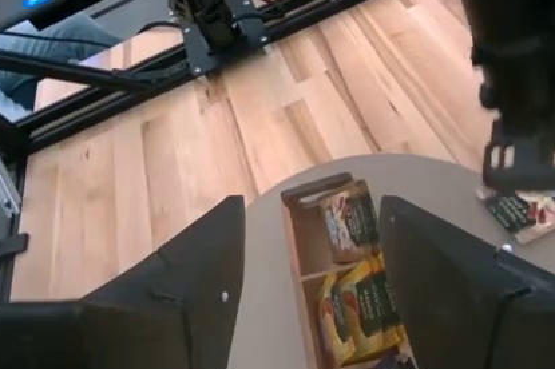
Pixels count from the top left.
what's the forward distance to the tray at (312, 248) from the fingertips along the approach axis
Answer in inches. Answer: 9.1 inches ahead.
